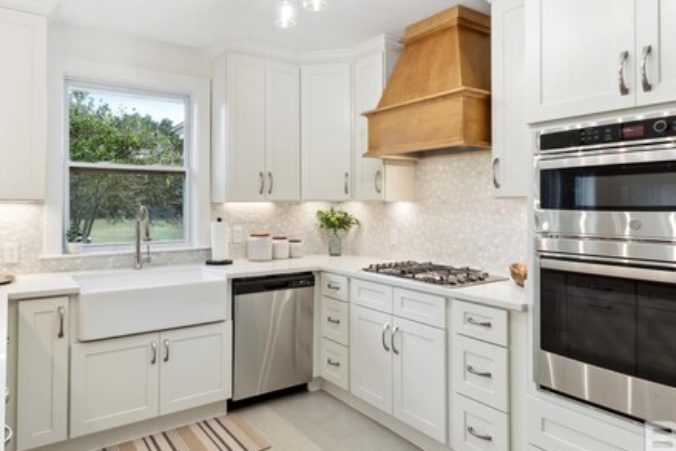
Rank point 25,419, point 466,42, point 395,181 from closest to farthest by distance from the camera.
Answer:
point 25,419 → point 466,42 → point 395,181

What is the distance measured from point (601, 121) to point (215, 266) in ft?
8.33

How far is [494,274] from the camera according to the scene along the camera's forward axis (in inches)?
121

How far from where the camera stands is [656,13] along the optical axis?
170 cm

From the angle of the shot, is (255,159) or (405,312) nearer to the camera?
(405,312)

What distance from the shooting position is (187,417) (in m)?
3.01

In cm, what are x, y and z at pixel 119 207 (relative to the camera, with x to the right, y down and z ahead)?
(-160, -13, 331)

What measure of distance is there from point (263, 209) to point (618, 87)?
2685 mm

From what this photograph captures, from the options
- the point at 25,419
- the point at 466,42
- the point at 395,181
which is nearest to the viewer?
the point at 25,419

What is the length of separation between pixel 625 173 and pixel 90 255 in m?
3.06

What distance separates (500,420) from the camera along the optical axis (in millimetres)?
2307

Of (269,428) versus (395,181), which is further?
(395,181)

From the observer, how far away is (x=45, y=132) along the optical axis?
8.64 ft

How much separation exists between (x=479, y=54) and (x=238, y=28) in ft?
5.31

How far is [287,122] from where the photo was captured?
3.67 meters

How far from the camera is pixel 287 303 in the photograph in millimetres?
3300

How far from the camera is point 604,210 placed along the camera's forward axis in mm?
1895

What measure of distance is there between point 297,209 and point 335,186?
486 millimetres

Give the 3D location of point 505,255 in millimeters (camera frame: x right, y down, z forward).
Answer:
(1040, 179, 3019)

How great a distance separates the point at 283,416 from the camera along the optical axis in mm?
3135

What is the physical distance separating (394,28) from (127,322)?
8.45ft

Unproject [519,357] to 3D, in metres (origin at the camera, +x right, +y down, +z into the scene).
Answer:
(0.82, 0.60, 2.24)
